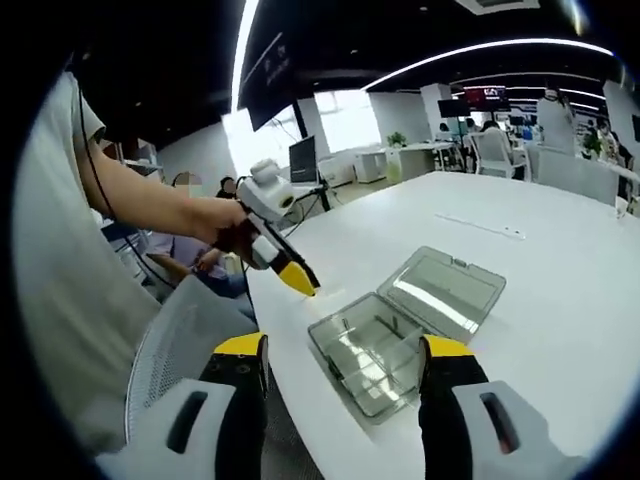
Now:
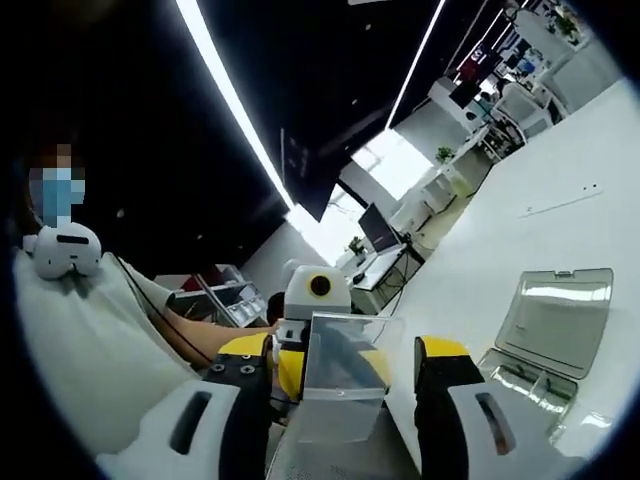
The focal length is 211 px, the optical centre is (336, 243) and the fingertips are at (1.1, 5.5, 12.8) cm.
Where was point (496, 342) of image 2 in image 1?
[378, 290]
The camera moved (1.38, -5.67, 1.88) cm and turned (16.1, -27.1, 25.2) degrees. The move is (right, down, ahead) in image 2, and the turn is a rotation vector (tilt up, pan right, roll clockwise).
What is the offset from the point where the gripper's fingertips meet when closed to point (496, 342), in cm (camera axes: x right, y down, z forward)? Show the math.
In image 1: (378, 290)
Lens distortion: too large to triangulate
Estimated depth ≈ 20.7 cm
Right of the camera ≈ 22.5 cm
Down from the camera ≈ 13.9 cm
From the fingertips = (right, down, depth) - fingertips = (22.5, 13.9, 20.7) - (1.1, 5.5, 12.8) = (21.4, 8.4, 7.9) cm
Would the fingertips close on that exact spot? no
